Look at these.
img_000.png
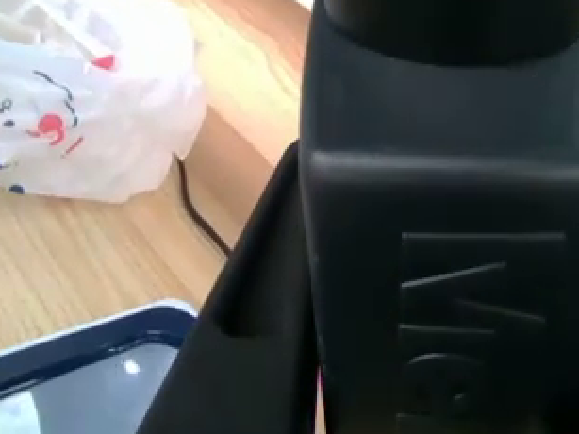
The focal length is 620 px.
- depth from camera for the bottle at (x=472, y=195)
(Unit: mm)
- It's roughly 59 millimetres from the lens.
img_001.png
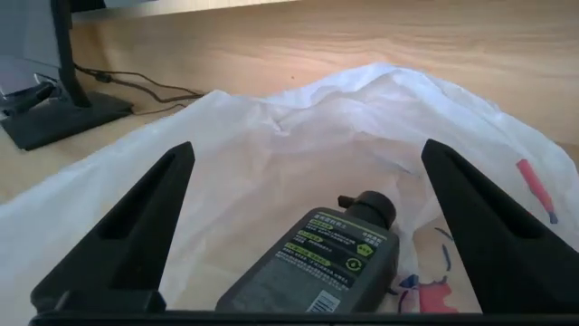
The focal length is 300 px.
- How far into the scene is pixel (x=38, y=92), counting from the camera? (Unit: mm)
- Approximately 642 millimetres.
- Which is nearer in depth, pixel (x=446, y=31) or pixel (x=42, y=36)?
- Going with pixel (x=446, y=31).
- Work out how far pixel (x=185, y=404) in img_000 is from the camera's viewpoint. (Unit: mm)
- Approximately 72 millimetres.
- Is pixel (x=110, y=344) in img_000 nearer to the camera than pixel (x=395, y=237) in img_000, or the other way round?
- Pixel (x=395, y=237) in img_000 is closest.
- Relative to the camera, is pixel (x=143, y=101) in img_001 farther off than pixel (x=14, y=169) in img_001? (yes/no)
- yes
